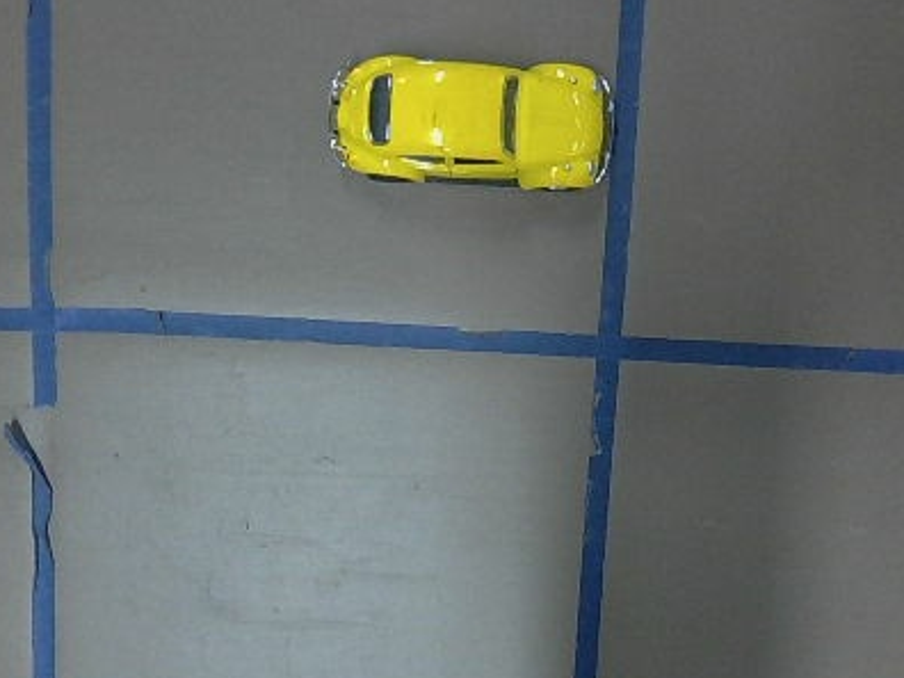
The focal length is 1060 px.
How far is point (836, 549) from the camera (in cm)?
46.2
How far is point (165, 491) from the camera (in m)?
0.46
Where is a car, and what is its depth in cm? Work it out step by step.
Position in the image: (416, 119)
Endpoints: (329, 117), (612, 128)
Apparent size = √((612 − 329)² + (128 − 117)²) = 283 px
True size ≈ 11.3 cm
Distance = focal length × true size ÷ apparent size = 1060 × 11.3 ÷ 283 = 42.3 cm
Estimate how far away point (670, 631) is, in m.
0.47
